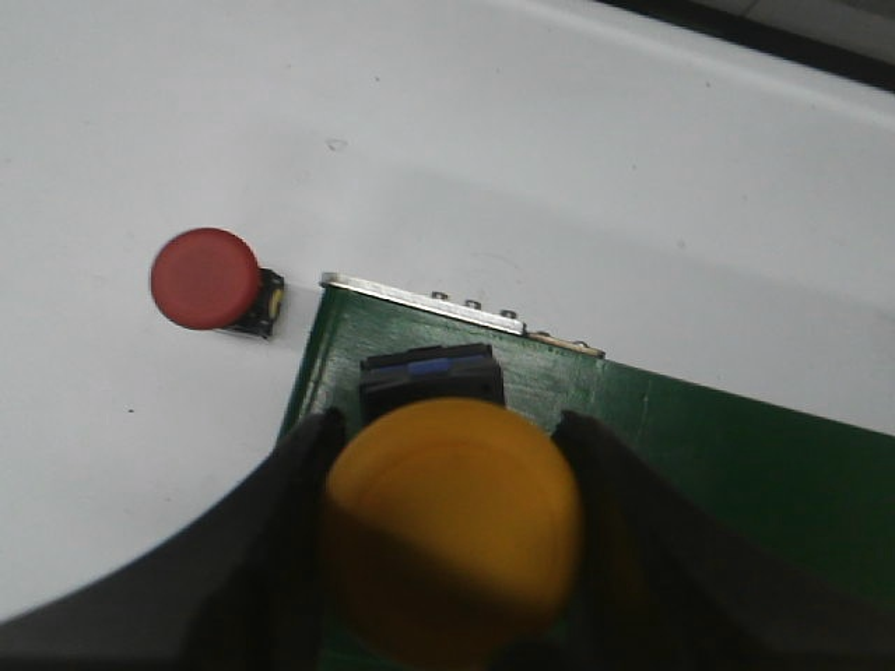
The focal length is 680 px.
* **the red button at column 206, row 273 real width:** 37 millimetres
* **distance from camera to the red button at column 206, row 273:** 250 millimetres
